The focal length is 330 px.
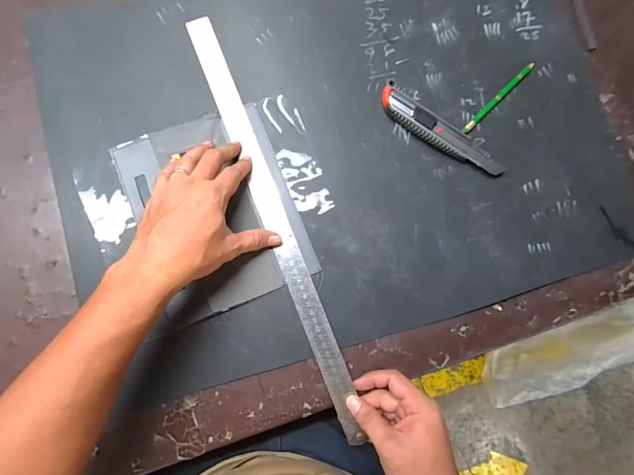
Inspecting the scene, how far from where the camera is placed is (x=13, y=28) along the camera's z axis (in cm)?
39.2

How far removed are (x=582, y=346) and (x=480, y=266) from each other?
1038mm

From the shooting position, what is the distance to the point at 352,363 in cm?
38.1

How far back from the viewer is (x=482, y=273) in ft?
1.302

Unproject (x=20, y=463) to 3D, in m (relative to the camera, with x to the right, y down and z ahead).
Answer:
(-0.198, 0.151, 0.224)

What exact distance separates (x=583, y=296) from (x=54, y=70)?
68.8cm

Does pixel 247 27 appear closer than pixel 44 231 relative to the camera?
No

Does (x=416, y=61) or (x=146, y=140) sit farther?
(x=416, y=61)

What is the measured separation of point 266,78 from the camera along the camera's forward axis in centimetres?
41.0

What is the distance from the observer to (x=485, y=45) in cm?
43.6

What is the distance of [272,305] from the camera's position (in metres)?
0.378

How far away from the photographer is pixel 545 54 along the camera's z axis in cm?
44.2

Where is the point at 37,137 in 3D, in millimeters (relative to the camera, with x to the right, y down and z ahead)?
(-322, -115, 385)

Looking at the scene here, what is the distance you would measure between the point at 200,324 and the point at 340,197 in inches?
8.43

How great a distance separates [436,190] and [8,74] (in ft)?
1.713

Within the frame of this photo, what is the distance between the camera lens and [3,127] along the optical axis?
38.4cm

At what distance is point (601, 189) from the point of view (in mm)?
420

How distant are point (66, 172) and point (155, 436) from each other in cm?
30.8

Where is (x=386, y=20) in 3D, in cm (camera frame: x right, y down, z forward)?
(8.9, -28.0, 43.1)

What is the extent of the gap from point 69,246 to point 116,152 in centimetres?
11.7

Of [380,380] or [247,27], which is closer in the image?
[380,380]
